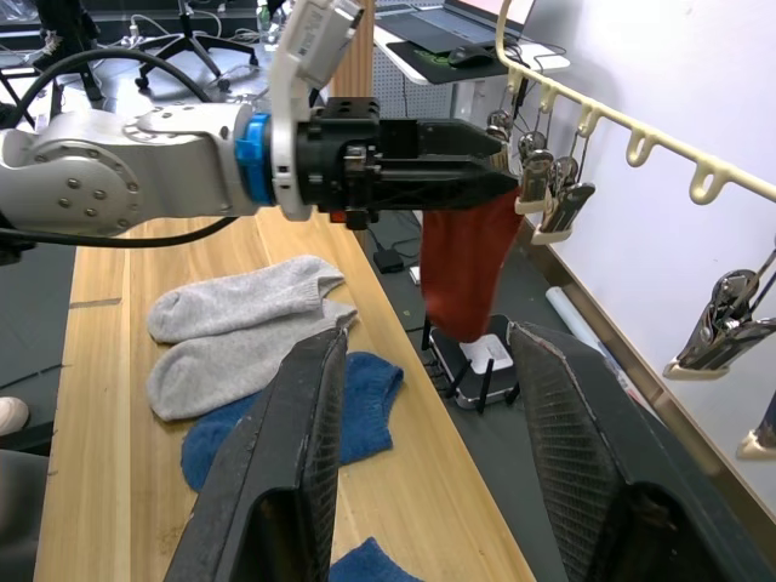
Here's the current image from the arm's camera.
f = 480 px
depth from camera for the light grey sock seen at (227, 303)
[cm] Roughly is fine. Close to 46 cm.
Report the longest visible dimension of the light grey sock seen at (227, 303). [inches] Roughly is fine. Around 7 in, longest side.
